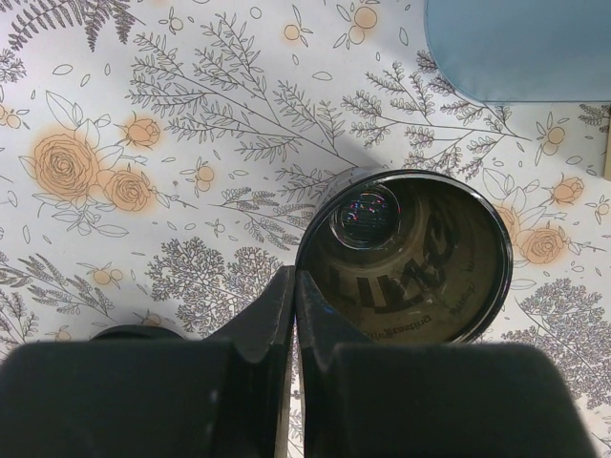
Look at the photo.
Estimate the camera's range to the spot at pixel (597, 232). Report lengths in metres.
Around 0.252 m
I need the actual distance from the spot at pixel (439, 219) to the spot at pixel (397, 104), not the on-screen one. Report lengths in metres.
Around 0.079 m
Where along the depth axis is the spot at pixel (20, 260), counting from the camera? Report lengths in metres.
Around 0.255 m
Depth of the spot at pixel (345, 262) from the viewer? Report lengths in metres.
Around 0.231 m
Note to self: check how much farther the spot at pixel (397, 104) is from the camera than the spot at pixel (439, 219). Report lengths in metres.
Around 0.033 m
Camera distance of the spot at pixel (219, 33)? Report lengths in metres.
Around 0.212 m
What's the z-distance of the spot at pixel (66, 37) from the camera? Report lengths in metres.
Around 0.212 m
